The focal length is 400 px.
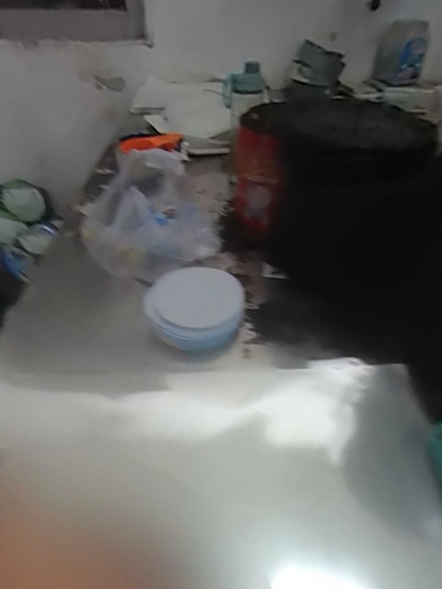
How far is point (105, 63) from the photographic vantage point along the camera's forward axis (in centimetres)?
143.9

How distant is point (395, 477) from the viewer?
0.396m

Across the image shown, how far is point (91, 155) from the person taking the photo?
1.548 metres

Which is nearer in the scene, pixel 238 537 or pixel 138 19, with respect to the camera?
pixel 238 537

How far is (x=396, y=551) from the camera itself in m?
0.359

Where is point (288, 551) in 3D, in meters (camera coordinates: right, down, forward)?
(0.068, 0.260, 0.406)

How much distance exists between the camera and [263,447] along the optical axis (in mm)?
478

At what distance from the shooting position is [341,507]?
1.331 ft

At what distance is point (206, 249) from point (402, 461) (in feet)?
1.327

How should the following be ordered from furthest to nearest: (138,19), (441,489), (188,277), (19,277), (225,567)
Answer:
(138,19) → (19,277) → (188,277) → (225,567) → (441,489)

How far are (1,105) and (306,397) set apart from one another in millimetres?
1563

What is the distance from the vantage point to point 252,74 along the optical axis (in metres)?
0.742

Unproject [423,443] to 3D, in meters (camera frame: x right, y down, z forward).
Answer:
(0.205, 0.151, 0.406)

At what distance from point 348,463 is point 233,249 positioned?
1.276 ft

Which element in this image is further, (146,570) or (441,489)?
(146,570)

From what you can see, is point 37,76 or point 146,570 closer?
point 146,570

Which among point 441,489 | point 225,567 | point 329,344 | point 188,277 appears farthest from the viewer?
point 188,277

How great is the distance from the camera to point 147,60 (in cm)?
142.1

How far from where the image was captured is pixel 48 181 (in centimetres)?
154.9

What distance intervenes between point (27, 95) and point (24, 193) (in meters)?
0.360

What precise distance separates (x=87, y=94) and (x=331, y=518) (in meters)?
1.567

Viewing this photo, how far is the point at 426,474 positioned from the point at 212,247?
16.64 inches

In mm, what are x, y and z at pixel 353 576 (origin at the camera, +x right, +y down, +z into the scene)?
(121, 257, 366)
